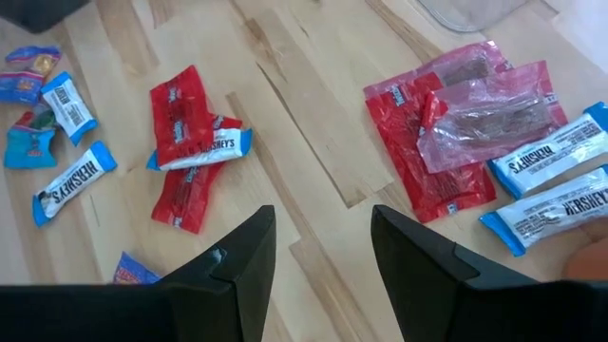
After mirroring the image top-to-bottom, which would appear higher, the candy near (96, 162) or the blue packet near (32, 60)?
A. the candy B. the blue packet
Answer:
A
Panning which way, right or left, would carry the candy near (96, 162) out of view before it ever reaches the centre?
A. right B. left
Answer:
A
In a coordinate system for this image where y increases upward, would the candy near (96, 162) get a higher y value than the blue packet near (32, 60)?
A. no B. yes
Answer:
A
